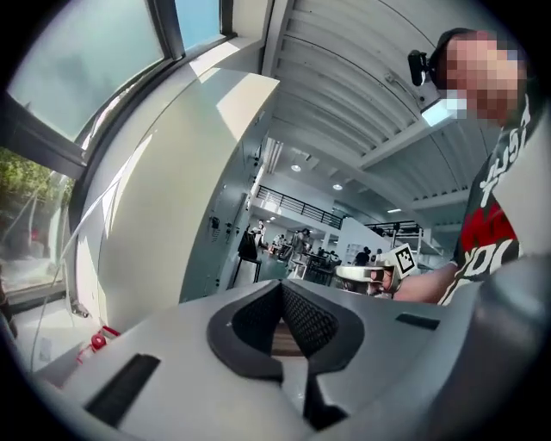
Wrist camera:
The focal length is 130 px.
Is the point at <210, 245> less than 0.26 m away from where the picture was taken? no
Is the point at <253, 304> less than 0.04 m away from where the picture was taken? no
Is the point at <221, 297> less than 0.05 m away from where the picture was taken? no
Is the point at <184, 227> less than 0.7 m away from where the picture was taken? yes
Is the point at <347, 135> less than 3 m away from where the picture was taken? yes
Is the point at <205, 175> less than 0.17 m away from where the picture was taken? no
